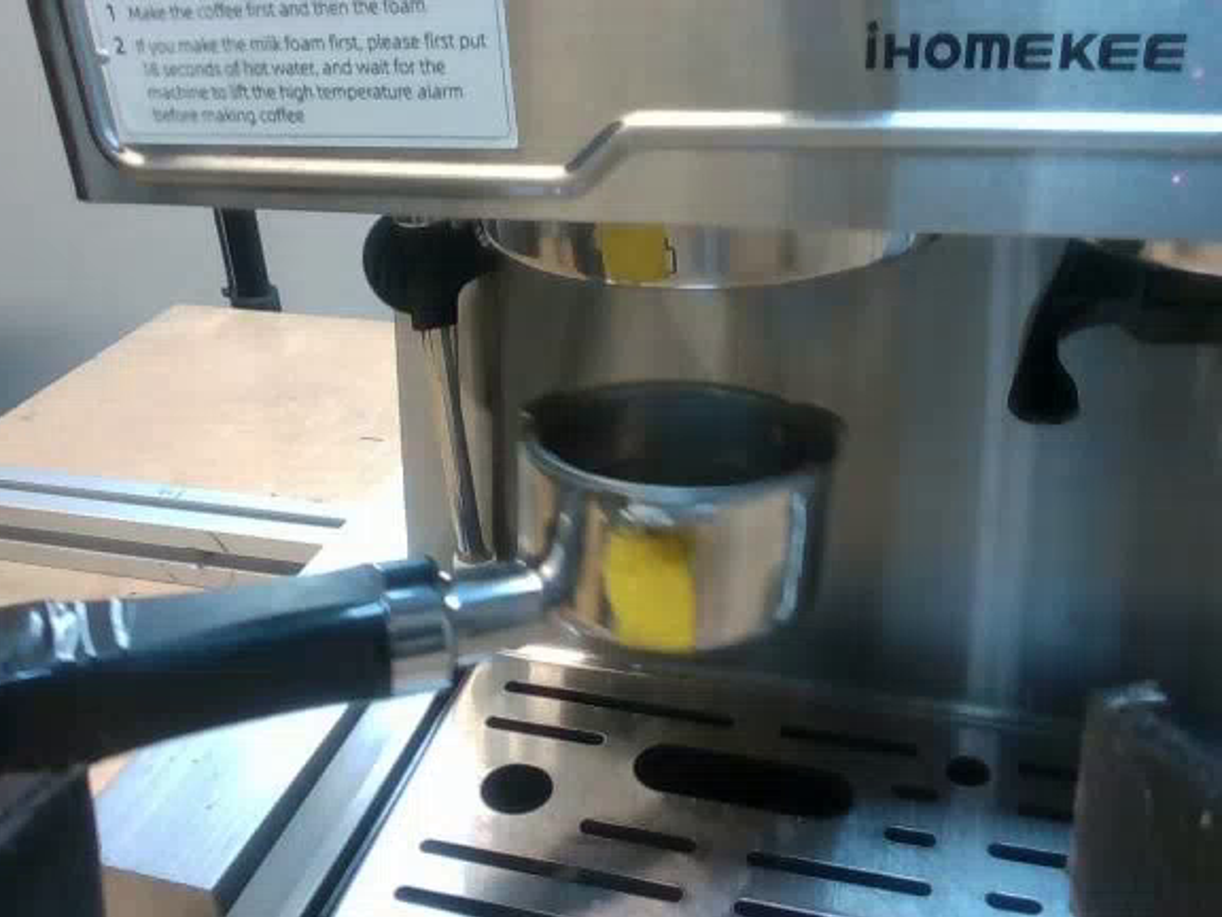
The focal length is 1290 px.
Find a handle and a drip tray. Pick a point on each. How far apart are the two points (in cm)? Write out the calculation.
Handle: at (64, 684), depth ≈ 21.4 cm
Drip tray: at (616, 839), depth ≈ 31.8 cm
Gap in the image plane ≈ 10.7 cm
Depth gap = 31.8 - 21.4 = 10.4 cm
Distance = √(gap in the image plane² + depth gap²) = √(10.7² + 10.4²) = 14.9 cm
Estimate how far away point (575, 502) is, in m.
0.238
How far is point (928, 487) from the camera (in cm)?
32.4
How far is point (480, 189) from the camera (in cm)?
20.1
